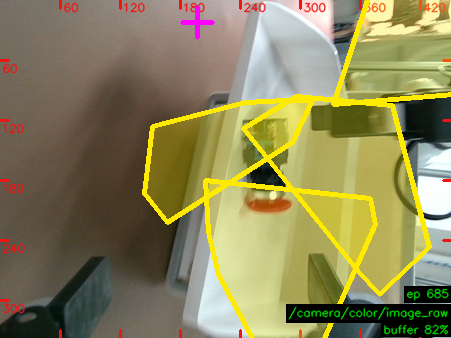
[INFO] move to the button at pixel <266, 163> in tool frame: right 38 mm, then up 29 mm, then forward 118 mm
